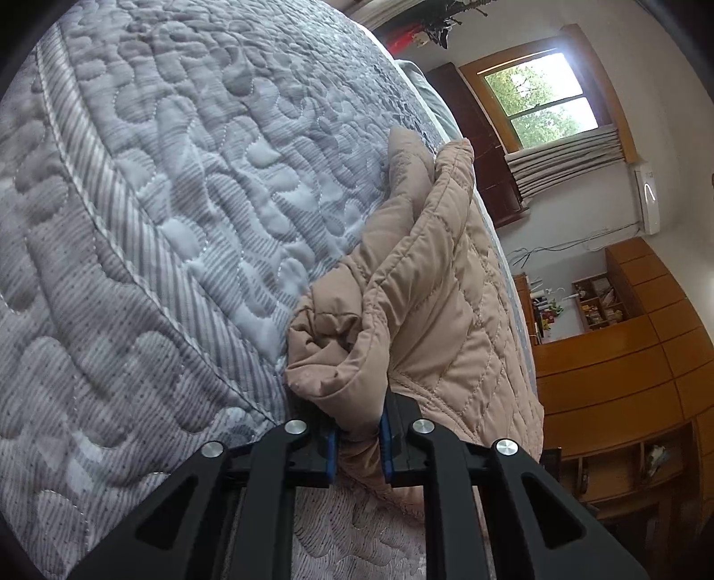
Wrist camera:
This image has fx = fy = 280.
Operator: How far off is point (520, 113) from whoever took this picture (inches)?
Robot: Around 76 in
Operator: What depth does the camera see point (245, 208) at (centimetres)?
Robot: Around 10 cm
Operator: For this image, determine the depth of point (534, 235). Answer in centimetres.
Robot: Around 258 cm
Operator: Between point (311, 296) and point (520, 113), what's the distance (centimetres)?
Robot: Around 316 cm
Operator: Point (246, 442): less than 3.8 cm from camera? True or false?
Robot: False
